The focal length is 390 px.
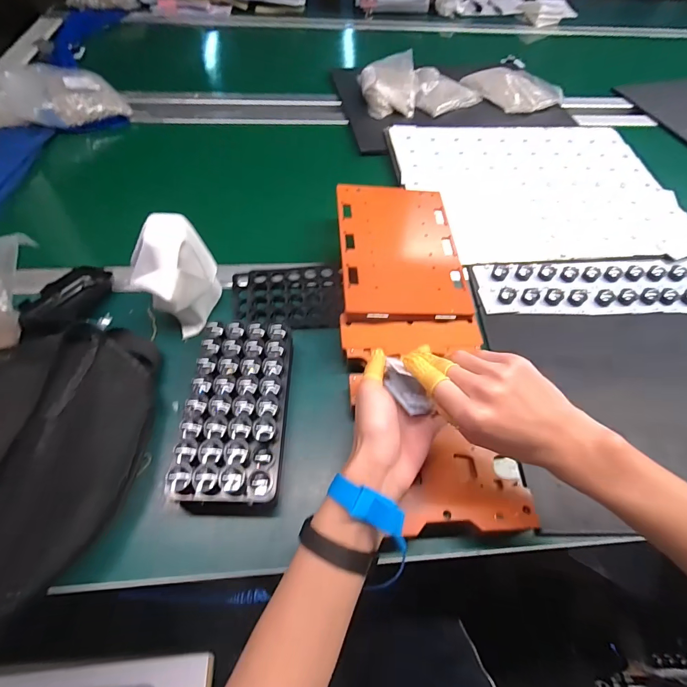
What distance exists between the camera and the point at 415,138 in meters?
0.738

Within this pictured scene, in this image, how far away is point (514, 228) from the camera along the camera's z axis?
2.058 ft

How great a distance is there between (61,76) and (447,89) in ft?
2.544

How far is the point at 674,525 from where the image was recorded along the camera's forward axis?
0.273 m

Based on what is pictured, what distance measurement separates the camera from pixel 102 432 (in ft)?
1.249

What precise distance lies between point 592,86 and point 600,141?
1.960ft

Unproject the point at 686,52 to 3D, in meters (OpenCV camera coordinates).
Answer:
(0.962, -0.815, 1.081)

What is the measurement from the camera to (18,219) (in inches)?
31.22

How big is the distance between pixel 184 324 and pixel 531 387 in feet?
1.335

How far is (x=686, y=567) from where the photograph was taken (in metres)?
0.283

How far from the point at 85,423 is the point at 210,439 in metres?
0.127

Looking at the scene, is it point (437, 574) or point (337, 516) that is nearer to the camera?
point (337, 516)

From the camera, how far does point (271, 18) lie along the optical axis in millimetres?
1106

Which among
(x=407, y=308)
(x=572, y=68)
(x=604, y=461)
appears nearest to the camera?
(x=604, y=461)

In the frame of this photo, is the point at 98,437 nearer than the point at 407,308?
Yes

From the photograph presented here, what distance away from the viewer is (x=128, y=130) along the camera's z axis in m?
0.775

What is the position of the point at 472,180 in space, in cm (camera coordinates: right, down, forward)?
(22.8, -28.9, 68.5)

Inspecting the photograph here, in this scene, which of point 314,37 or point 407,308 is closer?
point 407,308

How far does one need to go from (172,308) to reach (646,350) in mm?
629

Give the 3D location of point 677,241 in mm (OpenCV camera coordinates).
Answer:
(529, -162, 611)

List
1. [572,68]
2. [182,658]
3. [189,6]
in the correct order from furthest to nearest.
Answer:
[572,68] > [189,6] > [182,658]

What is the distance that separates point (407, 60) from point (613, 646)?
125.7 cm

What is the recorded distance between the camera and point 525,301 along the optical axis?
0.529 meters
